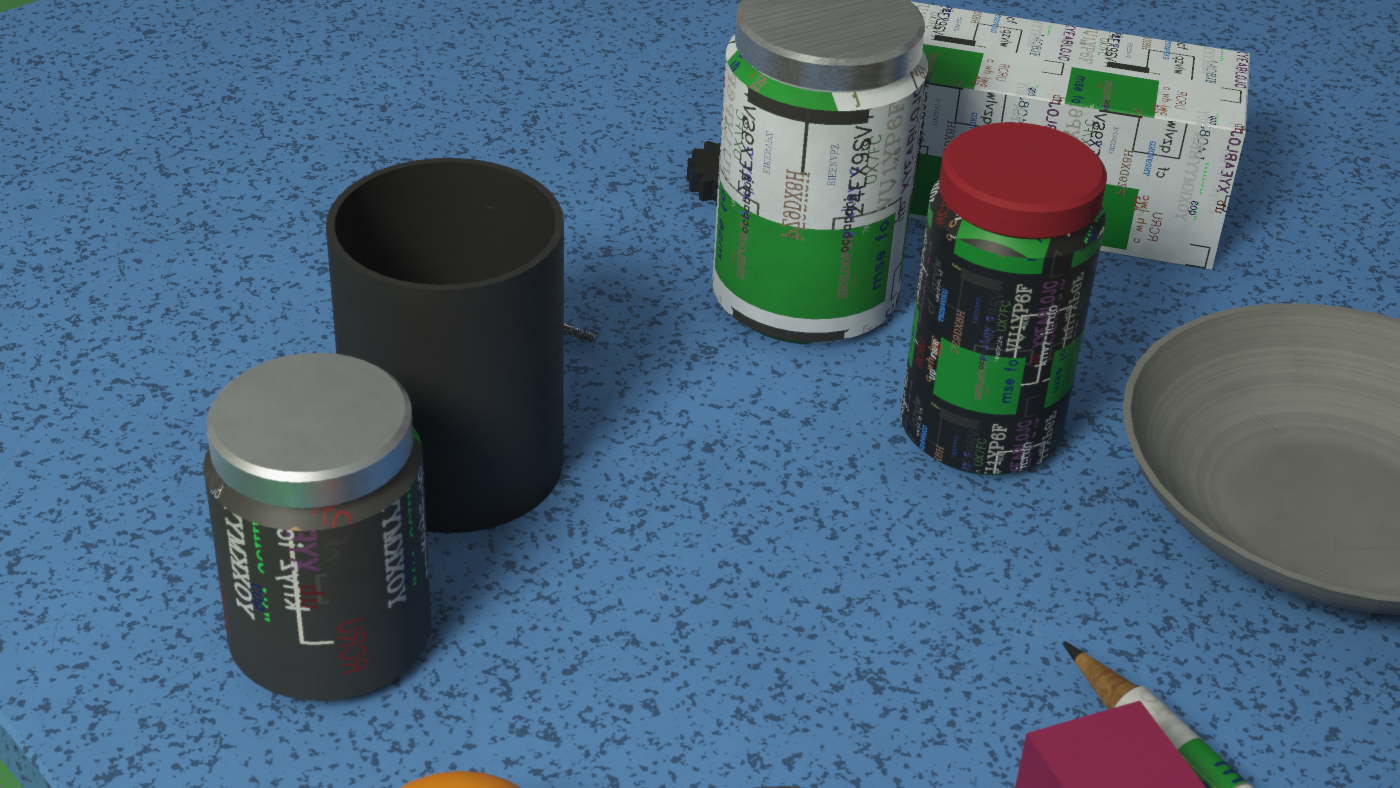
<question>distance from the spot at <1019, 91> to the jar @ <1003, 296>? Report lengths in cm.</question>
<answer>around 18.2 cm</answer>
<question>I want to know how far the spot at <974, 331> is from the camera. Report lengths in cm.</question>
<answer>around 75.8 cm</answer>
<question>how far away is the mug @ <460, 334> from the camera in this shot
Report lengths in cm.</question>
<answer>around 70.8 cm</answer>
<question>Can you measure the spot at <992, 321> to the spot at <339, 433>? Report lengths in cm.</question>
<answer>around 24.9 cm</answer>
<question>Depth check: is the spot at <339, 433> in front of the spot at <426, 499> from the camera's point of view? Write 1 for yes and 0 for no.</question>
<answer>1</answer>
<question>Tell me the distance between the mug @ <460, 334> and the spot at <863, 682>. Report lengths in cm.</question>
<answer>around 18.6 cm</answer>
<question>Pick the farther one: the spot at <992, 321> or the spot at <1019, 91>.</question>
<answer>the spot at <1019, 91></answer>
